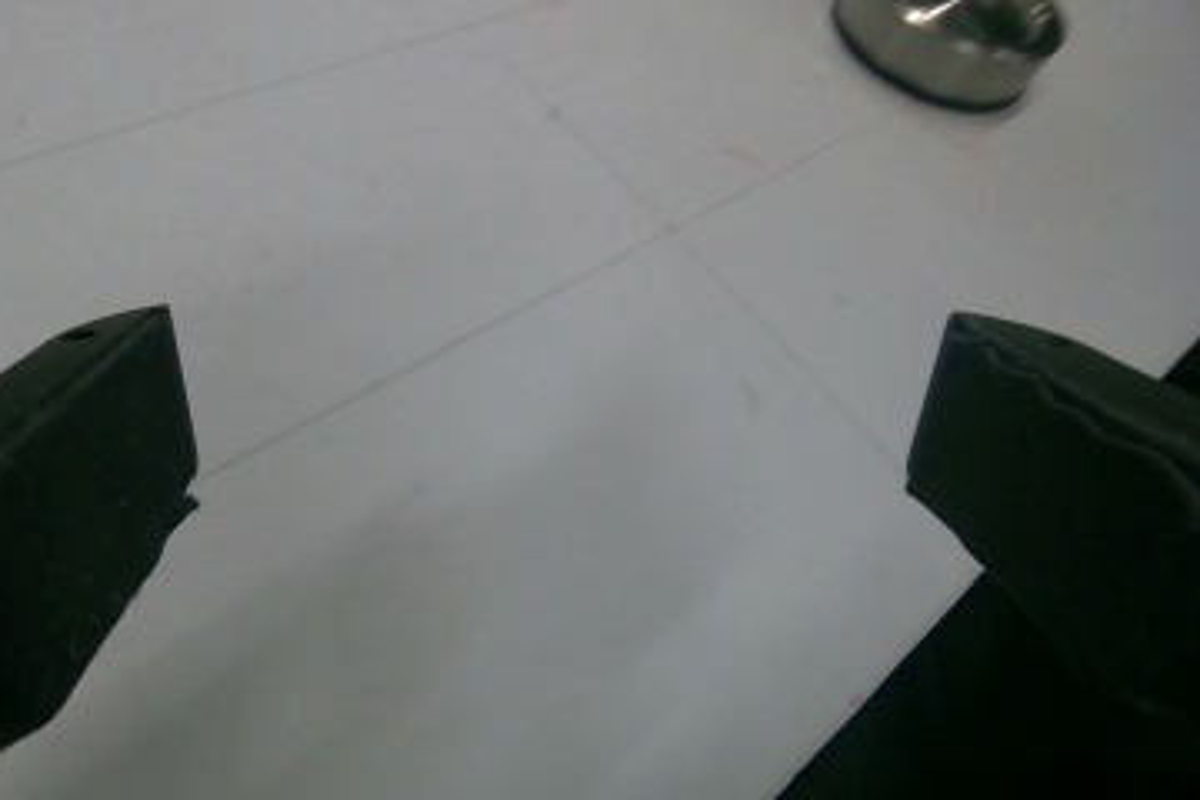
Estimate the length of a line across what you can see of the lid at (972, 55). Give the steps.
Real span ≈ 6.0 cm
Edges: (858, 55), (1051, 55)
Apparent span = 1051 - 858 = 193 px
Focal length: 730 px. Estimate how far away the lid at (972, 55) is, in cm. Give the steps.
Distance = focal length * real span / apparent span = 730 * 6.0 / 193 = 22.7 cm
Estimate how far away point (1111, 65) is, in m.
0.277
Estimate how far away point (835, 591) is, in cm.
14.9
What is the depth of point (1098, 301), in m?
0.209
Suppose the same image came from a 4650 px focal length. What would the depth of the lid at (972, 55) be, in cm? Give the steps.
Distance = focal length * real span / apparent span = 4650 * 6.0 / 193 = 144.6 cm
